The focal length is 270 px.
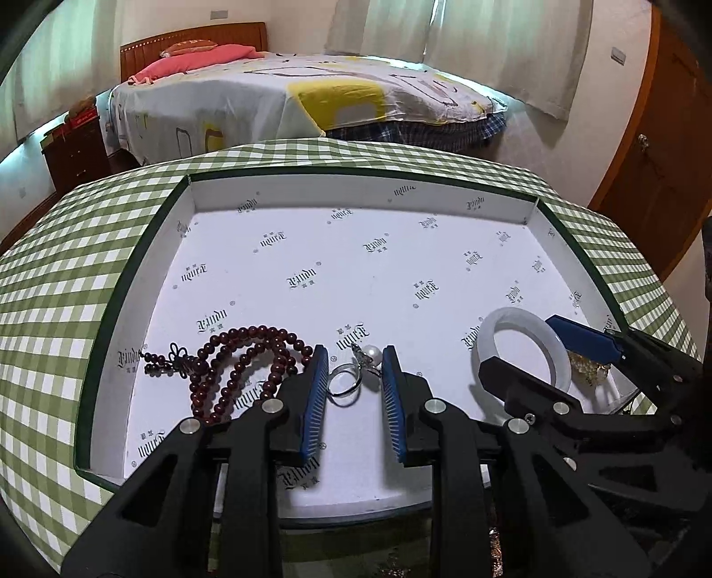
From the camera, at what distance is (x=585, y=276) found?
0.18 meters

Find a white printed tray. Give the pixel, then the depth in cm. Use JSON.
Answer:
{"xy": [186, 209], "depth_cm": 17.9}

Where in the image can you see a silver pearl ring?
(345, 381)

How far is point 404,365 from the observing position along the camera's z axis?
0.14 meters

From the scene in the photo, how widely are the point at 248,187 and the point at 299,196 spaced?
0.139 feet

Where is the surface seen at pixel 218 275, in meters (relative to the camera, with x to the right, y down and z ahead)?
(-0.087, -0.007, 0.157)

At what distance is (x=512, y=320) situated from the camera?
15.7 cm

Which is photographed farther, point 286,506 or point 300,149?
point 300,149

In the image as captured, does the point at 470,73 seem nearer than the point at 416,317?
No

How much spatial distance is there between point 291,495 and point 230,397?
0.05m

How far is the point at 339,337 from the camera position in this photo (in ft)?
0.47

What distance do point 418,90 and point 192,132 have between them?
2.134 feet

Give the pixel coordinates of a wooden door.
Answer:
(658, 147)

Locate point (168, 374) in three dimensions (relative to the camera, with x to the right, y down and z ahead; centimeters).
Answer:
(-9.6, 4.4, 11.1)

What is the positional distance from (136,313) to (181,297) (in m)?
0.03

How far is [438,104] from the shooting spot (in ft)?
2.13

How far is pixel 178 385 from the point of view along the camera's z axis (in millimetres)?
109

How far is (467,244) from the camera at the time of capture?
210 mm

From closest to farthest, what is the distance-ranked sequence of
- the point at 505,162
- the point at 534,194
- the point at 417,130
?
the point at 534,194, the point at 417,130, the point at 505,162

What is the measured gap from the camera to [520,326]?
0.517 ft
